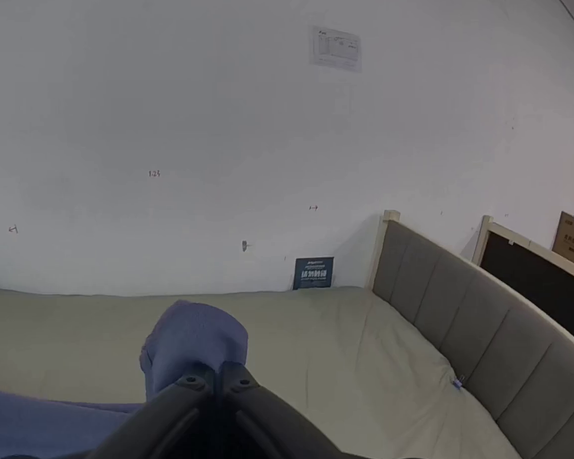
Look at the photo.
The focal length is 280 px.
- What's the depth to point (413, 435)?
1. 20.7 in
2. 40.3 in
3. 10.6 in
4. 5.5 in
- 1
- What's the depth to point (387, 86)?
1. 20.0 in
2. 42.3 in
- 2
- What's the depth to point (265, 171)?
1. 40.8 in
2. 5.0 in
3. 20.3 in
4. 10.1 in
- 1
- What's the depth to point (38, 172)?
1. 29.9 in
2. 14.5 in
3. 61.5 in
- 1
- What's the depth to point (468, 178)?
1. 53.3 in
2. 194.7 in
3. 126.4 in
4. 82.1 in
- 1
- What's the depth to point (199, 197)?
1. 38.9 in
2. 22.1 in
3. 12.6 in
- 1
